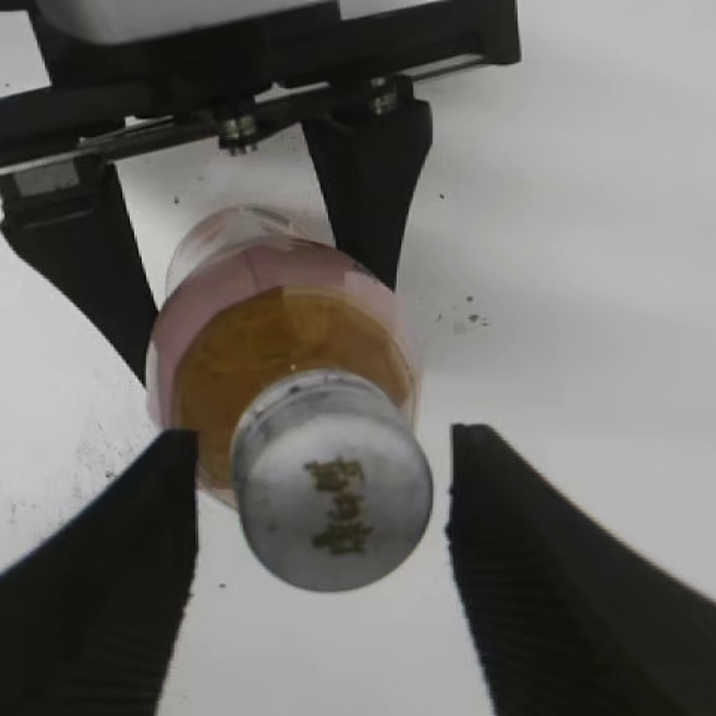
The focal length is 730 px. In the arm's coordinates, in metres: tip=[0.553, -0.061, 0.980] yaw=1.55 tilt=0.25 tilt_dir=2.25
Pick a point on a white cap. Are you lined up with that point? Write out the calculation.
White cap: pixel (333, 482)
Spot straight below the gripper: (329, 483)
Gap right in the picture ≈ -0.001 m
Gap up in the picture ≈ 0.006 m
Picture right, in the arm's axes = (cos(yaw), sin(yaw)) = (cos(1.55), sin(1.55)) = (0.021, 1.000)
Picture up, in the arm's axes = (-sin(yaw), cos(yaw)) = (-1.000, 0.021)
Move = gap right · picture right + gap up · picture up = -0.001 · (0.021, 1.000) + 0.006 · (-1.000, 0.021) = (-0.006, -0.001) m
Goal = tip + move = (0.553, -0.061) + (-0.006, -0.001) = (0.547, -0.062) m
Distance to move = √((-0.006)² + (-0.001)²) = 0.006 m
Lined up (within 0.02 m)? 0.006 < 0.02, so yes
